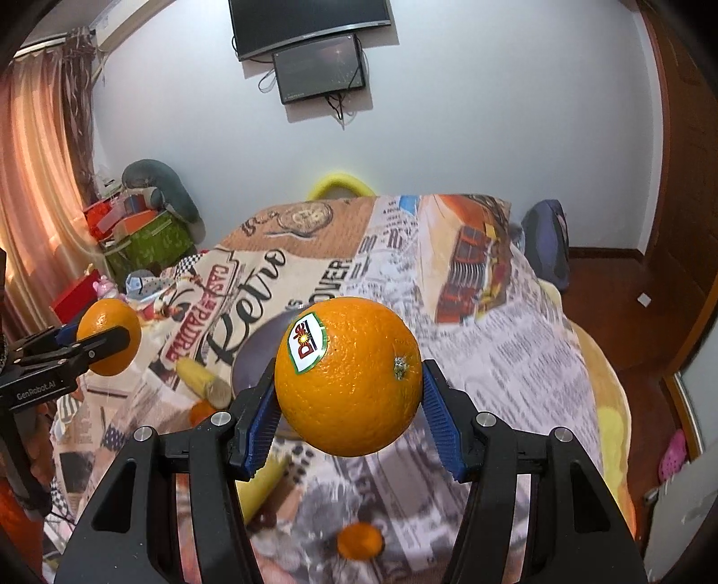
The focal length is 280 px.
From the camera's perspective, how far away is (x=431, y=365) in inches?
4.04

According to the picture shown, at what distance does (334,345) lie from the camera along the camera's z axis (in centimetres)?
8.8

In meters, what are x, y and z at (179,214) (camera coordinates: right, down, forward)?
(-1.010, -0.494, 1.364)

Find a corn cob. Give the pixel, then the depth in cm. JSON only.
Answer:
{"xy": [202, 382], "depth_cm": 26.6}

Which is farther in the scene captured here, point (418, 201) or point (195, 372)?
point (418, 201)

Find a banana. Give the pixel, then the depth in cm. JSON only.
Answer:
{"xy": [260, 485], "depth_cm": 17.1}

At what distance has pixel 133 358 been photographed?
16.9cm

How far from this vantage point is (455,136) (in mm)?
1082

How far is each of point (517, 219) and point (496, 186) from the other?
9.09 inches

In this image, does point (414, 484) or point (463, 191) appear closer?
point (414, 484)

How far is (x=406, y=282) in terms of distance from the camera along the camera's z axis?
0.409 metres

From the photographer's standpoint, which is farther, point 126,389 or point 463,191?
point 463,191

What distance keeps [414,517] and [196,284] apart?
1.684 ft

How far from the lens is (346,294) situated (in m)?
0.428

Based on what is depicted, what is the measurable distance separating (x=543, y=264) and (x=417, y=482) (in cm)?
125.0

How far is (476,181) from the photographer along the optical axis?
1200 mm

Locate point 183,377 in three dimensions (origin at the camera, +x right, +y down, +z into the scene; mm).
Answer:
(-214, 102, 299)

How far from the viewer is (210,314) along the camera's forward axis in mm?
445

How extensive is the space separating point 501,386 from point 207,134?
1.654m

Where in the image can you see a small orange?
(359, 541)
